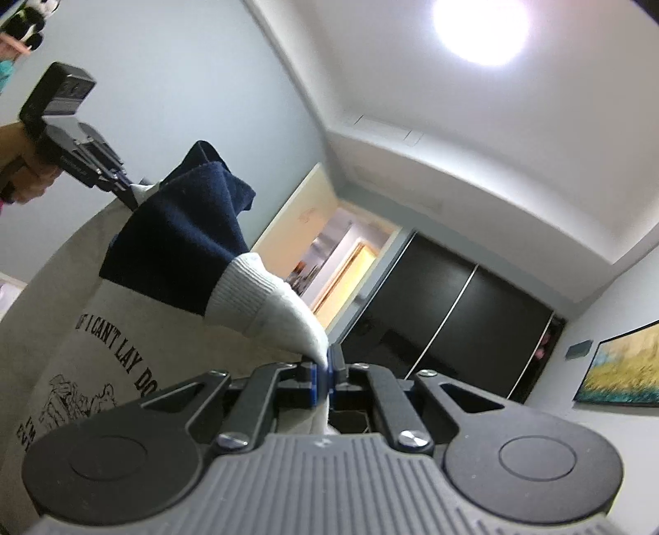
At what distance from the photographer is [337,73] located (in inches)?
85.83

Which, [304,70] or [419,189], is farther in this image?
[419,189]

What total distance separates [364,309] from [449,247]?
97.6cm

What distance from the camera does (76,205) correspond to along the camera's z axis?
130.4 cm

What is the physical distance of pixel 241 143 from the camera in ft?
6.635

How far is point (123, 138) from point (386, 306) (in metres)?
2.479

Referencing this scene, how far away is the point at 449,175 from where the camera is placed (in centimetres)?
200.3

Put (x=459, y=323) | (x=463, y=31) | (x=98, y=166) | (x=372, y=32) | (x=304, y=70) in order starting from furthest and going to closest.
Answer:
(x=459, y=323)
(x=304, y=70)
(x=372, y=32)
(x=463, y=31)
(x=98, y=166)

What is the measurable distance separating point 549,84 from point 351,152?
5.968ft

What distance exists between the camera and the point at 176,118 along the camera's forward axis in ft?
5.203

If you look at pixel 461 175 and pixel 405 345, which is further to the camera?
pixel 405 345

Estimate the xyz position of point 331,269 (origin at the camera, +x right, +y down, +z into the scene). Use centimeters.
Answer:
(8.2, -6.9, 393.8)

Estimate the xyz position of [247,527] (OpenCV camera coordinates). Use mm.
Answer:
(-12, 39, 34)

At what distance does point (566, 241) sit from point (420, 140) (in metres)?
1.346

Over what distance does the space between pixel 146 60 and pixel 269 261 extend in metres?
1.942

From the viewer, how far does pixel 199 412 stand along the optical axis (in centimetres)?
6.5

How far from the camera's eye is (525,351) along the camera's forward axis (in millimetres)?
2127

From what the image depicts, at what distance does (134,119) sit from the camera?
138.6cm

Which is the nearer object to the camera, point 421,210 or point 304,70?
point 304,70

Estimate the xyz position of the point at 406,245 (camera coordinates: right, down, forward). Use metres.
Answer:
(0.770, -0.282, 2.833)

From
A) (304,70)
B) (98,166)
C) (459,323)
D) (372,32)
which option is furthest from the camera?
(459,323)

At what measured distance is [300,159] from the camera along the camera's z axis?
2.517 meters

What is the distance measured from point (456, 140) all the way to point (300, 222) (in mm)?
1538
